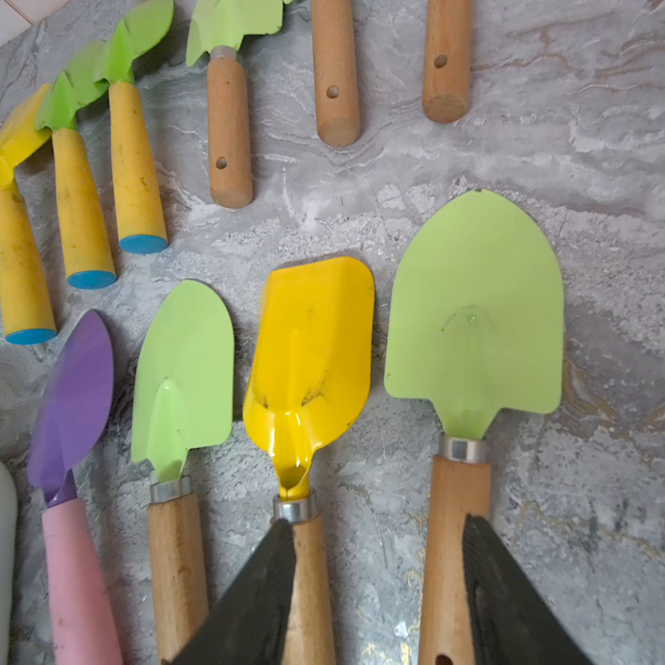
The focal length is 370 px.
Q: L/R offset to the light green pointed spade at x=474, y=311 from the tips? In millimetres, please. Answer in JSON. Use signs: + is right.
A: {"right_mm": 37}
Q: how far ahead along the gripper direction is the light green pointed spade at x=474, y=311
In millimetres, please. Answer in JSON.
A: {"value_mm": 80}
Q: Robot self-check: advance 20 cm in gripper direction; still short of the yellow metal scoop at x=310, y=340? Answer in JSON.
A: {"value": false}
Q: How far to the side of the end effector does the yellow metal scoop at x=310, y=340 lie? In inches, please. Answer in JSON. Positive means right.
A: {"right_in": -1.4}
